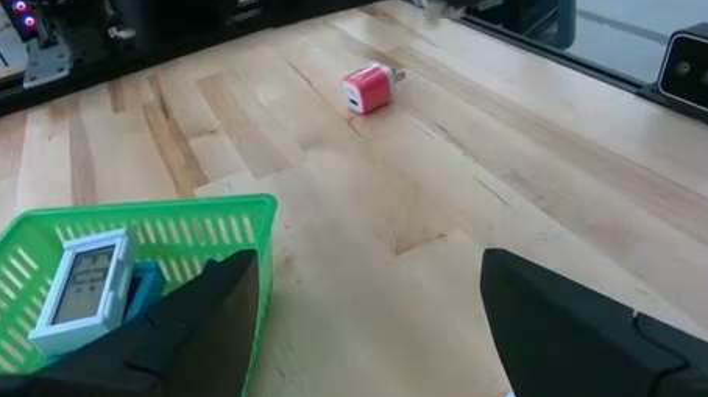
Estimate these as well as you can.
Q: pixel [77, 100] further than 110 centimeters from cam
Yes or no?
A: No
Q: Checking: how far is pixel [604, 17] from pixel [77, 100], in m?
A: My estimate is 2.312 meters.
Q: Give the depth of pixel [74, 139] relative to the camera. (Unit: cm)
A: Its depth is about 45.3 centimeters.
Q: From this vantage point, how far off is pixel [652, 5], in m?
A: I'd say 2.175 meters.
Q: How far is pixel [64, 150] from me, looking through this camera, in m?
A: Approximately 0.440 meters.
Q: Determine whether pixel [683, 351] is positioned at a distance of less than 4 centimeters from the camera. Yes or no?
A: No
